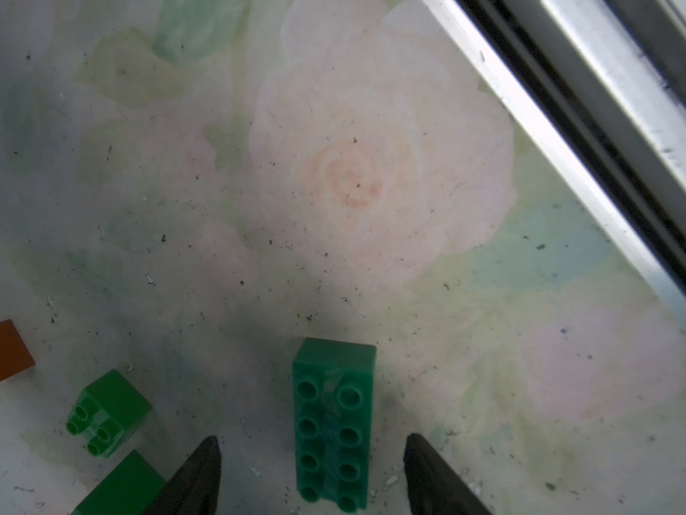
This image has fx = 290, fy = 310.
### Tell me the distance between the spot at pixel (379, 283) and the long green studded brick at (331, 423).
around 5.1 cm

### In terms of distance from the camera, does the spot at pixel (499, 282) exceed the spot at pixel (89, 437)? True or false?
false

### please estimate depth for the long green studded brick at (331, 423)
around 10.3 cm

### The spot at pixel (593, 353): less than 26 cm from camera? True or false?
true

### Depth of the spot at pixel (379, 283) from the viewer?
around 11.3 cm

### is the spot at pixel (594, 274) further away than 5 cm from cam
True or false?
true

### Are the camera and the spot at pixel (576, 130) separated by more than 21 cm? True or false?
false

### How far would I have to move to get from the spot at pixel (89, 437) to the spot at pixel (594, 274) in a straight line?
around 22.8 cm

